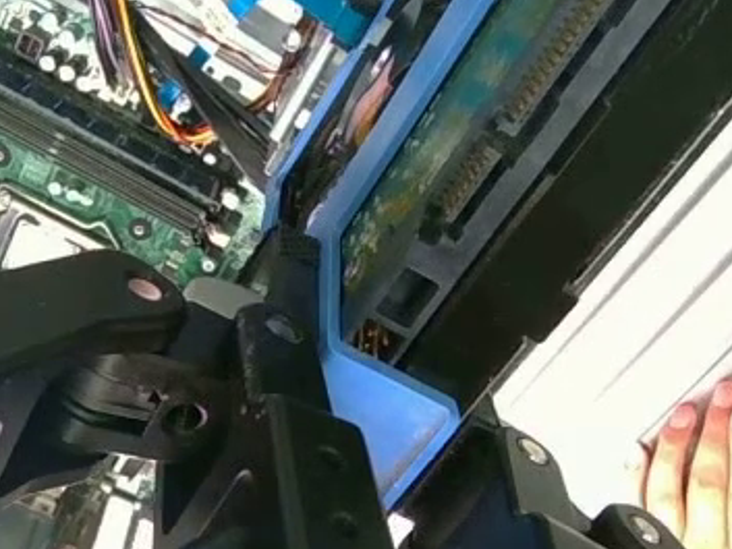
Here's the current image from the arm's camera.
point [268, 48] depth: 340 millimeters
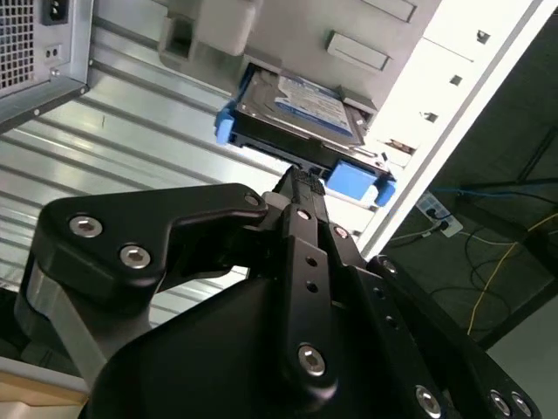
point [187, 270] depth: 105 millimeters
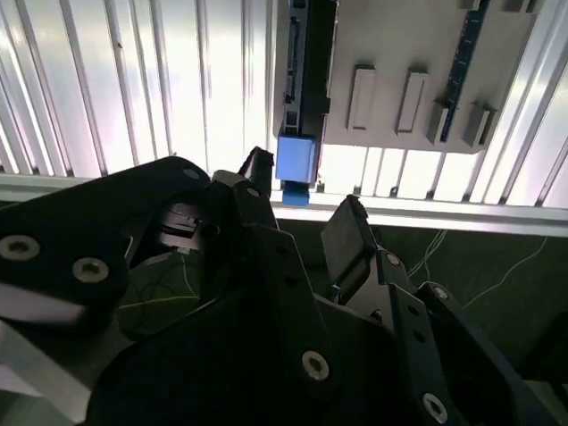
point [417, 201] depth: 389 millimeters
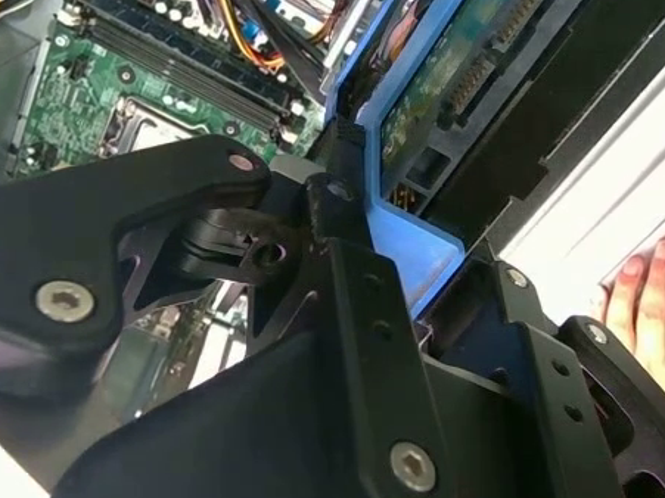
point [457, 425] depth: 85 millimeters
